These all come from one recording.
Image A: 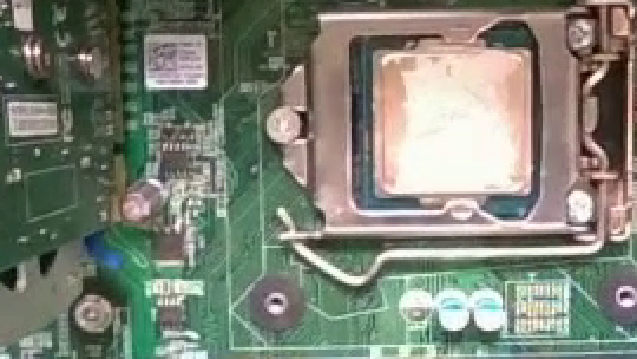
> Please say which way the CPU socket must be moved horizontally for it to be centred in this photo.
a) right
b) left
b
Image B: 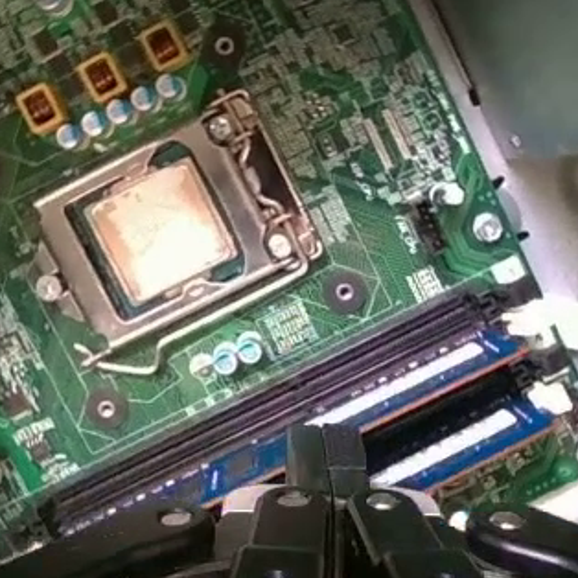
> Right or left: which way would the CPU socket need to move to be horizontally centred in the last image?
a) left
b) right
b
